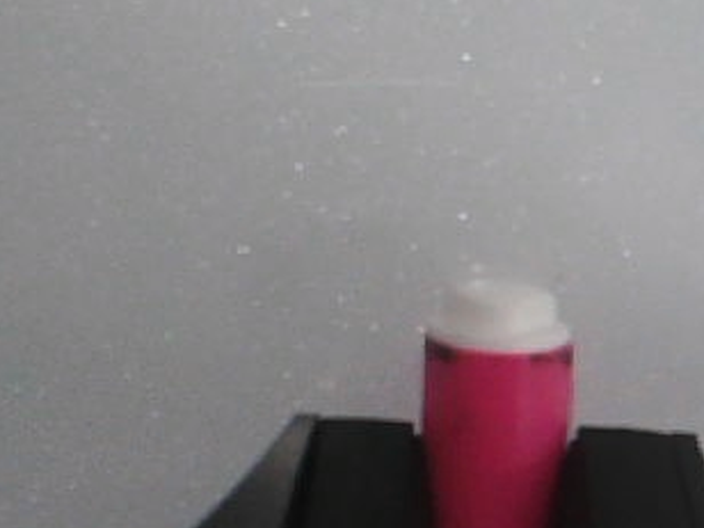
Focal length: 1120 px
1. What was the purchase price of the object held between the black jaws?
The photo cannot tell.
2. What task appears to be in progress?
Gripping a cylindrical object.
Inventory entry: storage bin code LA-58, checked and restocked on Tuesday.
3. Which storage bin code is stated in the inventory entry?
LA-58
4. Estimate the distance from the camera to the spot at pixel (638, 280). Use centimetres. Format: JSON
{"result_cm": 12}
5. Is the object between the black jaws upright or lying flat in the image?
Upright in the image.
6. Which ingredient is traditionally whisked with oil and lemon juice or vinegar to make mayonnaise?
Egg yolk.
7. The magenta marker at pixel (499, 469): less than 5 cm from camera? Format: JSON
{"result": false}
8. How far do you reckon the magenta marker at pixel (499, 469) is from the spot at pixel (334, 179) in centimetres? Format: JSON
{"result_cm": 4}
